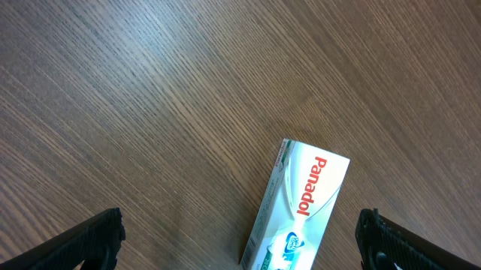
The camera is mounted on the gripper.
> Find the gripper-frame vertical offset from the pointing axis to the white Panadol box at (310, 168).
down 3.4 cm
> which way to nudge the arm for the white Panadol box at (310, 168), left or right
right
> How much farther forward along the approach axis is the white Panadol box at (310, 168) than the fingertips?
8.9 cm
